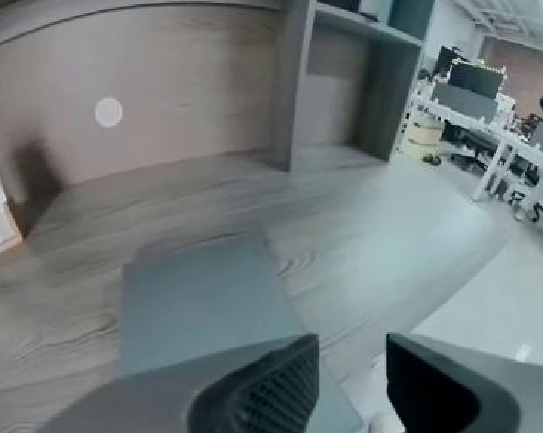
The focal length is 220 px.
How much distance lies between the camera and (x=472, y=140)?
223.1cm

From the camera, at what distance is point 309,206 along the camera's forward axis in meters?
0.329

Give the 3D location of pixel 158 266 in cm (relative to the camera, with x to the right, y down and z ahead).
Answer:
(-12.5, 5.2, 24.6)

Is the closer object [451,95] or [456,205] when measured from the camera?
[456,205]

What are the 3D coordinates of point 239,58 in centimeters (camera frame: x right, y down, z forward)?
(-7.5, -28.7, 38.2)

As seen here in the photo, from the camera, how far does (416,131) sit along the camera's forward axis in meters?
2.302

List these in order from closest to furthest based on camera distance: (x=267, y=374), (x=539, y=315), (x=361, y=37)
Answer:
(x=267, y=374) < (x=361, y=37) < (x=539, y=315)

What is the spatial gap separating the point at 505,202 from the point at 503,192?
151 millimetres

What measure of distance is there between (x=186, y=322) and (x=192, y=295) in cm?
2.8

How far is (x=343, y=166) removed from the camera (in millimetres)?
442

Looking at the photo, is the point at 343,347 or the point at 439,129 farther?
the point at 439,129

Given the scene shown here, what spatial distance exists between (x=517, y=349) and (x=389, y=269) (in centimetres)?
126.4

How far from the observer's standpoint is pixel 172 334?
0.182 metres

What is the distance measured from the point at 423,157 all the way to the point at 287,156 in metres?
2.929

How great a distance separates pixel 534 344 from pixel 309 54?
1669 mm

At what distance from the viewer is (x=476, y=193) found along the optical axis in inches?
65.52

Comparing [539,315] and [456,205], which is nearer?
[456,205]

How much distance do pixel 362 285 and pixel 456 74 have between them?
2.814 metres

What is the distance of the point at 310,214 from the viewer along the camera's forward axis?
0.315 m

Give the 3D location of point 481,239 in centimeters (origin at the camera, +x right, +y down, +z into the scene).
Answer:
(33.9, 3.6, 25.7)

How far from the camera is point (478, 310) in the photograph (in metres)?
0.786

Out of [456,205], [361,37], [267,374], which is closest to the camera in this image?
[267,374]

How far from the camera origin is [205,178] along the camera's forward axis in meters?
0.398
